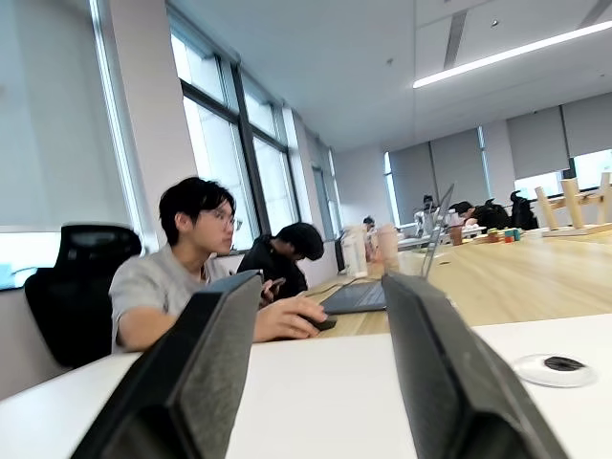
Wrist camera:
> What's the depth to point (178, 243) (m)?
About 0.829 m
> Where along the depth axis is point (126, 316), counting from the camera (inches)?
About 23.8 in
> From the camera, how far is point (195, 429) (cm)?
About 5.6 cm
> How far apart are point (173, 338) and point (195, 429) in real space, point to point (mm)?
About 18 mm
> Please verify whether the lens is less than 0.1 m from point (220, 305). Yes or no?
Yes
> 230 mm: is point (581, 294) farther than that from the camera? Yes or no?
Yes
